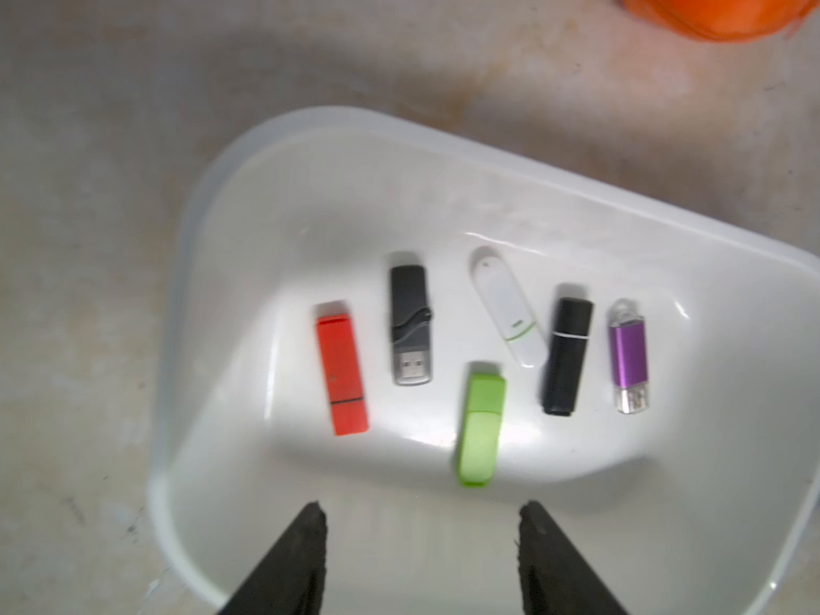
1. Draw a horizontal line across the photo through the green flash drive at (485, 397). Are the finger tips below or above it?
below
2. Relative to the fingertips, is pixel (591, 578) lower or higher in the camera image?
lower
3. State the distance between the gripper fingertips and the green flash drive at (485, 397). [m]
0.090 metres
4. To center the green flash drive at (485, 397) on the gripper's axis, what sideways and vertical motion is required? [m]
right 0.025 metres and down 0.028 metres
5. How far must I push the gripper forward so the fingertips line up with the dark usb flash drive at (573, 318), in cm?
9.7 centimetres
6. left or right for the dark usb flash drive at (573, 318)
right
